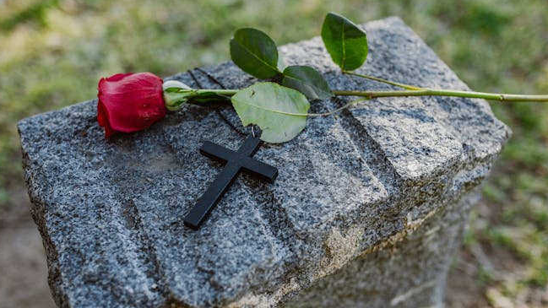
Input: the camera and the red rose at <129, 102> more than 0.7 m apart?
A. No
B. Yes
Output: A
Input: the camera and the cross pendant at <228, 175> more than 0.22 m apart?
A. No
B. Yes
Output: B
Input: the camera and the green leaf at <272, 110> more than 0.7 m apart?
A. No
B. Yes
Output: A
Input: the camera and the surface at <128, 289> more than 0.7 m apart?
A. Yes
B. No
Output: B
